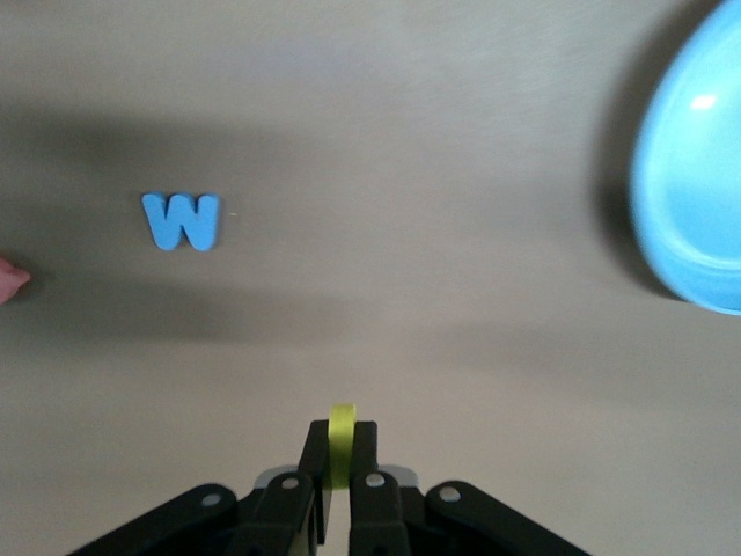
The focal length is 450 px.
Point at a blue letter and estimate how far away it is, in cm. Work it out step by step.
Position in the image: (176, 217)
Endpoints: (148, 220), (217, 223)
Apparent size = √((217 - 148)² + (223 - 220)²) = 69 px
Physical size ≈ 3.6 cm
Distance = focal length × physical size / apparent size = 450 × 3.6 / 69 = 23.5 cm
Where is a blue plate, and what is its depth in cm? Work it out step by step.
Position in the image: (686, 180)
Endpoints: (686, 44), (686, 298)
Apparent size = 298 - 44 = 254 px
Physical size ≈ 13.8 cm
Distance = focal length × physical size / apparent size = 450 × 13.8 / 254 = 24.4 cm
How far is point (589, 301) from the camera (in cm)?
28.7
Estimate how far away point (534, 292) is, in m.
0.281
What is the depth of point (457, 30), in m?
0.223
